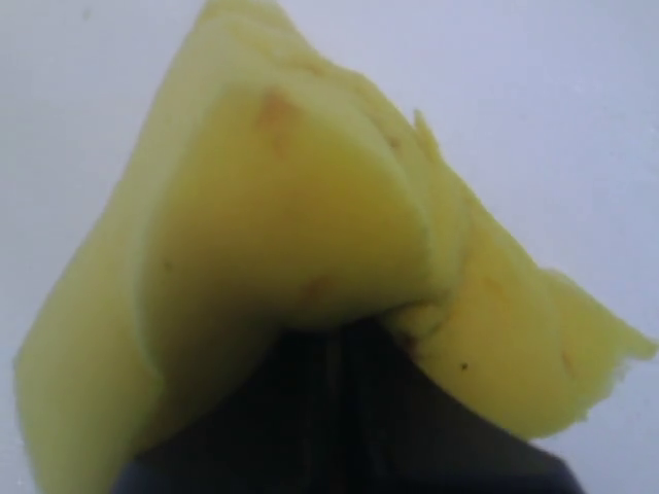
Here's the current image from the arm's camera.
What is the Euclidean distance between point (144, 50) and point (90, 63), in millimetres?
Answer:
12
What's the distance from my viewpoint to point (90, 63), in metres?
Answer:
0.112
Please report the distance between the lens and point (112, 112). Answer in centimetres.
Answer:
11.5
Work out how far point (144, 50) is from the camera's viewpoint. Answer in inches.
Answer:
4.4
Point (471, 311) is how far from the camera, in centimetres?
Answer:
12.2
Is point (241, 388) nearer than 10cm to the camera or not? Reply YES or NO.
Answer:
YES.
